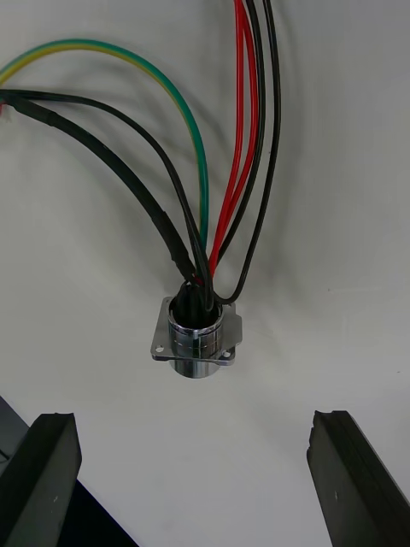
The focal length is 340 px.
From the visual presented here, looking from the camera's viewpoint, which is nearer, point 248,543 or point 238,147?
point 238,147

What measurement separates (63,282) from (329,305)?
0.115 metres

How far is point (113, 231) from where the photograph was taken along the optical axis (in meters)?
0.139

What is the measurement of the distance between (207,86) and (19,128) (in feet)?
0.257

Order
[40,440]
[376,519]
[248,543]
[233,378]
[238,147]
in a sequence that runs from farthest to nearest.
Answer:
1. [248,543]
2. [233,378]
3. [238,147]
4. [40,440]
5. [376,519]

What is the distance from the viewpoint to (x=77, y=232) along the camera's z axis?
0.143 m

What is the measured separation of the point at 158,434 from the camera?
6.73 inches

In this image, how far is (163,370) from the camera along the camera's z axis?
157 mm

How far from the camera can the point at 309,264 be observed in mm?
126

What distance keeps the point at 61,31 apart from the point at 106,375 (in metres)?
0.145

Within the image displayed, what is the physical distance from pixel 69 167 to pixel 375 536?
0.485 feet

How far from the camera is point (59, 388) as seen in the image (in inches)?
6.89

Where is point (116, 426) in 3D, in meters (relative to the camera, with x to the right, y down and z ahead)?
(-0.045, 0.081, 0.175)

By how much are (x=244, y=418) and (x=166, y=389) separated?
3.9 centimetres

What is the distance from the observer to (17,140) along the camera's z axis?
136mm

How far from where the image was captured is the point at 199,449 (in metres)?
0.168

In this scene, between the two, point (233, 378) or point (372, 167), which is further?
point (233, 378)

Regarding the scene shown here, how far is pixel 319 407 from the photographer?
0.476 ft

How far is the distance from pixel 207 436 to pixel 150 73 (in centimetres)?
15.9

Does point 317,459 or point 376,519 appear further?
point 317,459

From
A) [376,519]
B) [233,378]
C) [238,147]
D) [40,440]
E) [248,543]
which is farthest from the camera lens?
[248,543]

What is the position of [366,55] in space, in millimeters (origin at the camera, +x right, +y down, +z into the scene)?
(50, -67, 101)

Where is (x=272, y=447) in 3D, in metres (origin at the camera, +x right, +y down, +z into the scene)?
(0.033, 0.083, 0.157)
